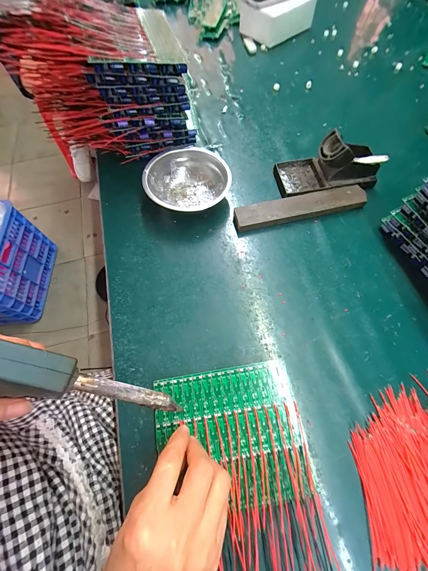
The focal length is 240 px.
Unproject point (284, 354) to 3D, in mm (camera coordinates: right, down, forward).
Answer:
(87, 84, 295)

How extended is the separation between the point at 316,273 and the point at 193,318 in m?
0.183

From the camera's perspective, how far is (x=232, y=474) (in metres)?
0.234

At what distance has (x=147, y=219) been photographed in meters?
0.378

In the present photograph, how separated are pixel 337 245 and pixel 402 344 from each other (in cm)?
15.1

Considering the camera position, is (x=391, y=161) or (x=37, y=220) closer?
(x=391, y=161)

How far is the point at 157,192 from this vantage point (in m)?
0.373

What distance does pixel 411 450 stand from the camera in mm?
241

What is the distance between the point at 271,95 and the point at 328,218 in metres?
0.316

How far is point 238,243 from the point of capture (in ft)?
1.175

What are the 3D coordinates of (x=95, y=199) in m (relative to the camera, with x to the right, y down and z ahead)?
(-0.594, -0.433, 1.213)

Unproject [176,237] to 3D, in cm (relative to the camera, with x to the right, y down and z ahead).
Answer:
(-5.7, -7.2, 36.3)

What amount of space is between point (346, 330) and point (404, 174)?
314 millimetres

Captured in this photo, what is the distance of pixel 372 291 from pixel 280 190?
203 mm

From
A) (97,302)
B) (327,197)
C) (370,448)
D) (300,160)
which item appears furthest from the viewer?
(97,302)

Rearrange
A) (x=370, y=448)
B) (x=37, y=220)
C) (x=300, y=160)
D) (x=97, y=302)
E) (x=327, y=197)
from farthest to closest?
(x=37, y=220) → (x=97, y=302) → (x=300, y=160) → (x=327, y=197) → (x=370, y=448)

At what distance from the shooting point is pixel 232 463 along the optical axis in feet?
0.780

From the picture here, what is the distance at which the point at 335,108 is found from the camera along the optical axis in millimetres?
464

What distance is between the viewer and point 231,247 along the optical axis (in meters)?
0.355

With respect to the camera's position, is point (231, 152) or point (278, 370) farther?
point (231, 152)

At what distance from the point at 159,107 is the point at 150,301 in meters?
0.287

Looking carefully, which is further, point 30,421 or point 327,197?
point 327,197

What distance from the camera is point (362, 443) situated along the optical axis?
0.828 feet
